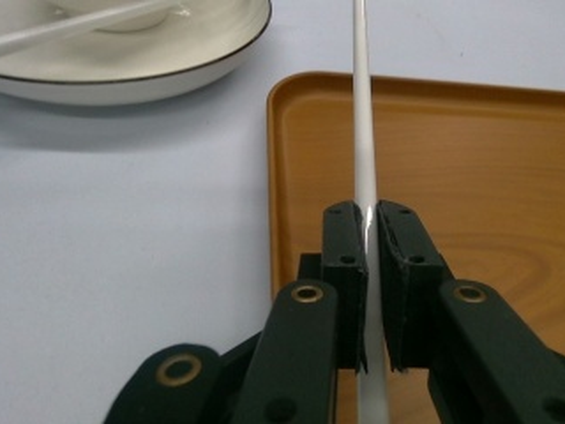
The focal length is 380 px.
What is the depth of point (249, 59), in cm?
24.2
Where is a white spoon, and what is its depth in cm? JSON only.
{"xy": [18, 39], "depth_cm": 19.1}
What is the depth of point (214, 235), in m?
0.15
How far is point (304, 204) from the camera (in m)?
0.17
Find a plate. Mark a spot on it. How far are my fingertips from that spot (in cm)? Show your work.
Where the fingertips would meet: at (359, 237), depth ≈ 11.4 cm
Plate: at (101, 68), depth ≈ 20.1 cm
Ahead = object depth − fingertip depth = 20.1 − 11.4 = 8.7 cm
Right of the fingertips ≈ -12.9 cm
Down from the fingertips ≈ -8.4 cm
Total distance = √(ahead² + right² + down²) = √(8.7² + (-12.9)² + (-8.4)²) = 17.7 cm
